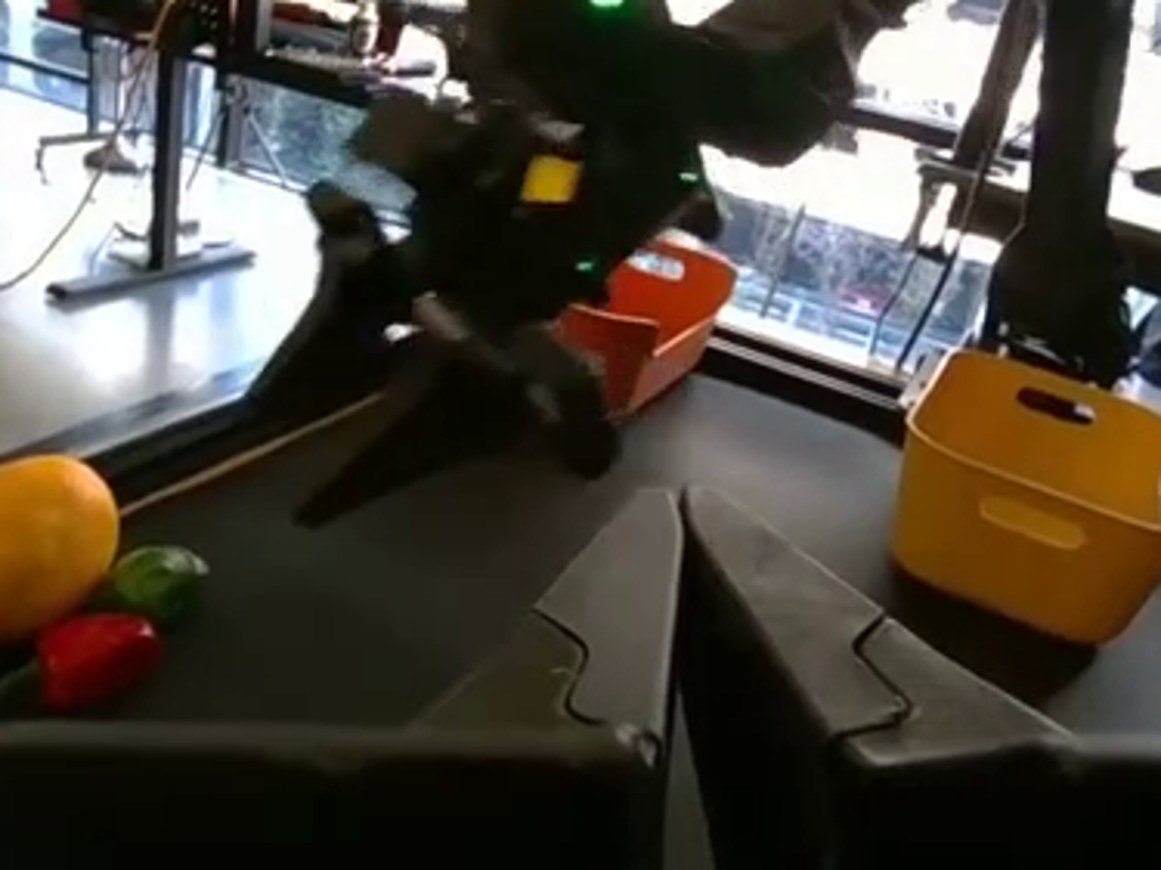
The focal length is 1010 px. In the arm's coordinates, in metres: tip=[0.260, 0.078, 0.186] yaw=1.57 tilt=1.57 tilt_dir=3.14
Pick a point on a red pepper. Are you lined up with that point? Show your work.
Red pepper: at (103, 648)
Where the gripper would land if it went straight down: below the image
Error right in the image ≈ -0.133 m
Error up in the image ≈ 0.186 m
Image right, in the arm's axes = (cos(yaw), sin(yaw)) = (cos(1.57), sin(1.57)) = (0.001, 1.000)
Image up, in the arm's axes = (-sin(yaw), cos(yaw)) = (-1.000, 0.001)
Move = error right * image right + error up * image up = -0.133 * (0.001, 1.000) + 0.186 * (-1.000, 0.001) = (-0.186, -0.133) m
Target = tip + move = (0.260, 0.078) + (-0.186, -0.133) = (0.074, -0.055) m
Length of the move = sqrt((-0.186)^2 + (-0.133)^2) = 0.229 m
Lined up (within 0.02 m)? 0.229 >= 0.02, so no
